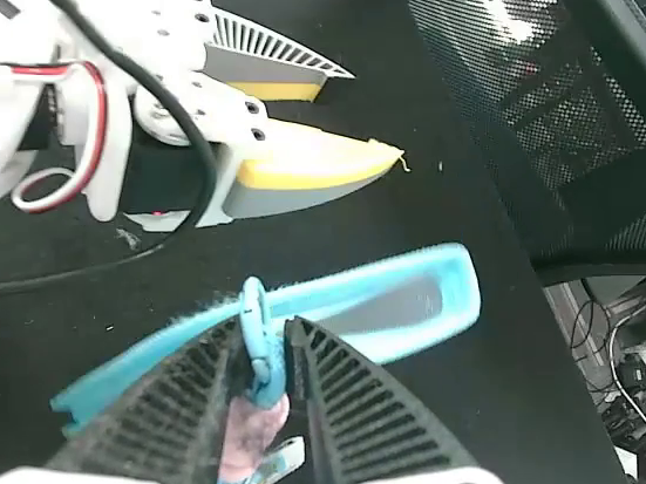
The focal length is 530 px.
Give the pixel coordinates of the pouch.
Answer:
(405,302)

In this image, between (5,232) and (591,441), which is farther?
(591,441)

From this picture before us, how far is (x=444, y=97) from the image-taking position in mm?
551

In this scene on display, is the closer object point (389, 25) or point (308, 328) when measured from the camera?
point (308, 328)

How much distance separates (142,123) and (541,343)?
459 millimetres

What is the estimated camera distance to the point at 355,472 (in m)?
0.086

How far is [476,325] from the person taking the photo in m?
0.473

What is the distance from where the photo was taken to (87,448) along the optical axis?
0.276 ft

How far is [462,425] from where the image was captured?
43.3 centimetres

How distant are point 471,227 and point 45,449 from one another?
1.269ft

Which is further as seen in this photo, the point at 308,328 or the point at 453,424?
the point at 453,424

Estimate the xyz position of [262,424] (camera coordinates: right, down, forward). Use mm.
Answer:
(-16, 48, 140)

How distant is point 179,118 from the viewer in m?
0.128

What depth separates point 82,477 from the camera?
74mm

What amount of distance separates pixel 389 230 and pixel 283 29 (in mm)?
208

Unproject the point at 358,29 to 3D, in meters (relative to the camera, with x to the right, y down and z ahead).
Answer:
(0.035, -0.210, 0.528)

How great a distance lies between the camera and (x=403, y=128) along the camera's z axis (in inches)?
20.10

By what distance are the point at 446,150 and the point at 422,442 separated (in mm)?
464
